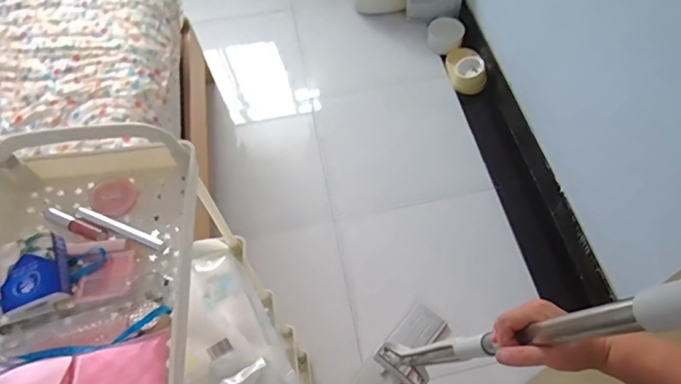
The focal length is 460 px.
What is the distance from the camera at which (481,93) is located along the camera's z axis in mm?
2070

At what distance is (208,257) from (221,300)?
0.10 metres

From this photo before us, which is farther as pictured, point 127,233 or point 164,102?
point 164,102

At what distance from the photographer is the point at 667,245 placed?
0.86 meters

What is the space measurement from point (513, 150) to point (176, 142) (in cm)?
160.3

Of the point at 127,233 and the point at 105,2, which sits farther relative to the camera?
the point at 105,2

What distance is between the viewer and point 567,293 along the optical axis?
1.75m

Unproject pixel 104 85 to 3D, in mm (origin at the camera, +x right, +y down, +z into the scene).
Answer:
(-609, -274, 1306)

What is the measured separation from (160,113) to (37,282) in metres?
0.94

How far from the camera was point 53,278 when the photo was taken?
49.0 centimetres

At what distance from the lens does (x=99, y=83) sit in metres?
1.31

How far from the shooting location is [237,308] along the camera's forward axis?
2.154ft

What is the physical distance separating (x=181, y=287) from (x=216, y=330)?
15.5 cm

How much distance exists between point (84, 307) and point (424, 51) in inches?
83.70

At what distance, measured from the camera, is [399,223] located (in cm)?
170.2

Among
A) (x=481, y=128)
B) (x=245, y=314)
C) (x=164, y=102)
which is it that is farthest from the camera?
(x=481, y=128)

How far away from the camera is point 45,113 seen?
49.79 inches

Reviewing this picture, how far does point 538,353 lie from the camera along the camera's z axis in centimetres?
42.0

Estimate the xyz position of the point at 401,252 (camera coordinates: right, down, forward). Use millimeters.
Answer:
(233, 230, 1678)

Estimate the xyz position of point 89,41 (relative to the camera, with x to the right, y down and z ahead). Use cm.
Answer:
(-68.2, -40.9, 138.8)

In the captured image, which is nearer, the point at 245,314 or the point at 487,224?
the point at 245,314

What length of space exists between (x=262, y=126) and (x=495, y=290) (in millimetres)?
1423

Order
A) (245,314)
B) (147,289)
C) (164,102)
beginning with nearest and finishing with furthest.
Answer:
1. (147,289)
2. (245,314)
3. (164,102)
